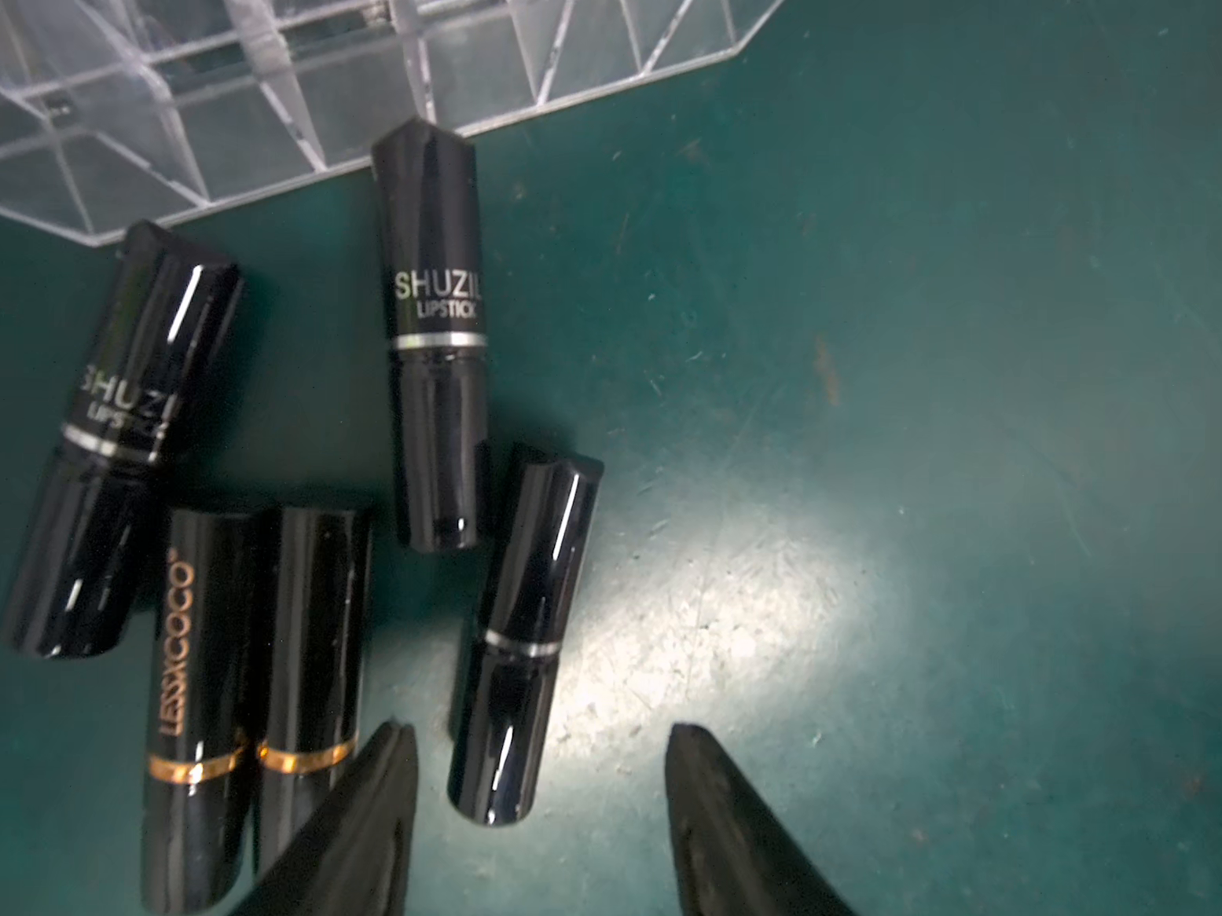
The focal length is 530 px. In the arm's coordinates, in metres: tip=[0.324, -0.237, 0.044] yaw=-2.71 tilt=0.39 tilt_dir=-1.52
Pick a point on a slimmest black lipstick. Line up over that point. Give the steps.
Slimmest black lipstick: pixel (523, 621)
Where the gripper would land: (532, 708)
Error right in the picture ≈ -0.001 m
Error up in the picture ≈ 0.018 m
Picture right, in the arm's axes = (cos(yaw), sin(yaw)) = (cos(-2.71), sin(-2.71)) = (-0.908, -0.418)
Picture up, in the arm's axes = (-sin(yaw), cos(yaw)) = (0.418, -0.908)
Move = error right × picture right + error up × picture up = -0.001 × (-0.908, -0.418) + 0.018 × (0.418, -0.908) = (0.008, -0.016) m
Target = tip + move = (0.324, -0.237) + (0.008, -0.016) = (0.332, -0.253) m
Length of the move = √(0.008² + (-0.016)²) = 0.018 m
Already lined up (within 0.02 m)? 0.018 < 0.02, so yes
